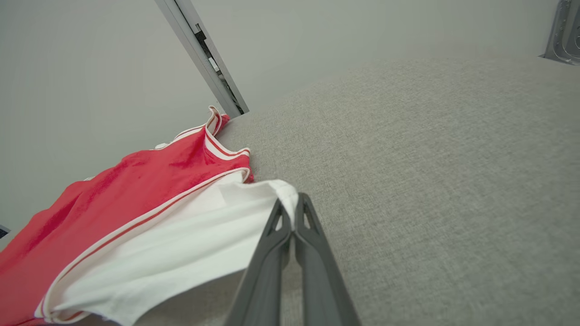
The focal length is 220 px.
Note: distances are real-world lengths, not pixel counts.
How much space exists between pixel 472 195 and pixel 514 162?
4.1cm

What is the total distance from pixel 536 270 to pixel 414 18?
670 mm

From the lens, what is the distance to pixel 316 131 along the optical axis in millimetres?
246

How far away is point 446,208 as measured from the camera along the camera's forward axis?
0.137 meters

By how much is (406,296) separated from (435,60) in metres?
0.288

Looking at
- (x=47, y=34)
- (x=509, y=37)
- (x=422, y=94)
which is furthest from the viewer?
(x=509, y=37)

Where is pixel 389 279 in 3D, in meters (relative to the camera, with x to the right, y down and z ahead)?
(0.054, 0.064, 0.120)

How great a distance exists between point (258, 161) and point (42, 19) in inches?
25.47

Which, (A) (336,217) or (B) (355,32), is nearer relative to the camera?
(A) (336,217)

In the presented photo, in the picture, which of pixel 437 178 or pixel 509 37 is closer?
pixel 437 178

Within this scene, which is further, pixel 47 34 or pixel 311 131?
pixel 47 34

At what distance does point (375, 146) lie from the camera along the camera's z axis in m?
0.197

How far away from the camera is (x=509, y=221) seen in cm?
11.8

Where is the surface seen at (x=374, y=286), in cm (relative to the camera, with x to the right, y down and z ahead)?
(4.6, 6.8, 12.0)

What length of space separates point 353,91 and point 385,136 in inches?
4.45

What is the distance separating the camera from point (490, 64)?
0.749ft

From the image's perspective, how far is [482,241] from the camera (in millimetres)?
116

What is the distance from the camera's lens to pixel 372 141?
0.204 metres

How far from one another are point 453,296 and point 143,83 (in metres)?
0.709

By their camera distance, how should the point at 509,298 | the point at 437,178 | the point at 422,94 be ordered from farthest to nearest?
the point at 422,94 → the point at 437,178 → the point at 509,298

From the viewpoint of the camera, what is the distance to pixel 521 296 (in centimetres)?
9.3

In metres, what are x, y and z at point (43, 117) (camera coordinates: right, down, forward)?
(-0.660, -0.118, 0.572)

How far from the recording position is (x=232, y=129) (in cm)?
33.7
